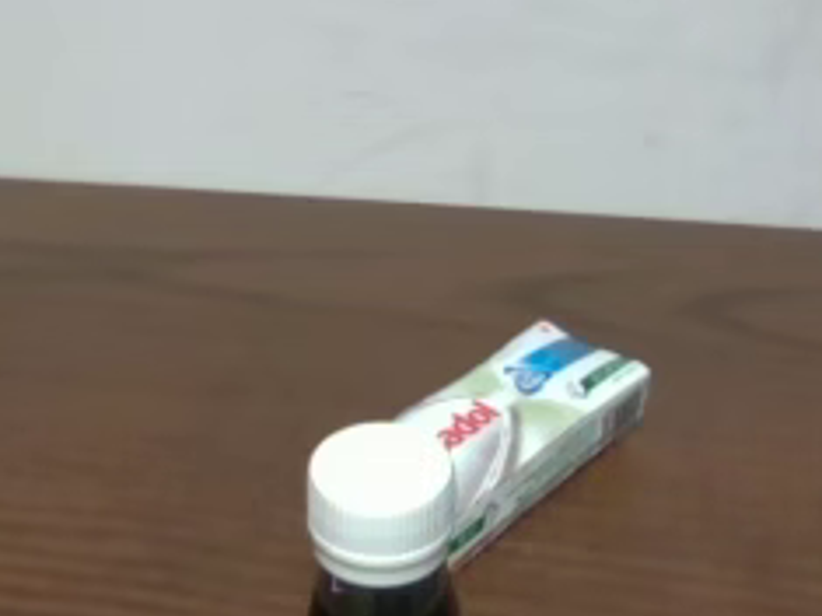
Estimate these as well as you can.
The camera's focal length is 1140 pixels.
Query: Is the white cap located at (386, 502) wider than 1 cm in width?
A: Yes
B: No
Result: A
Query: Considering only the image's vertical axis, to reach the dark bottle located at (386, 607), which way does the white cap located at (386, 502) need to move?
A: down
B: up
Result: A
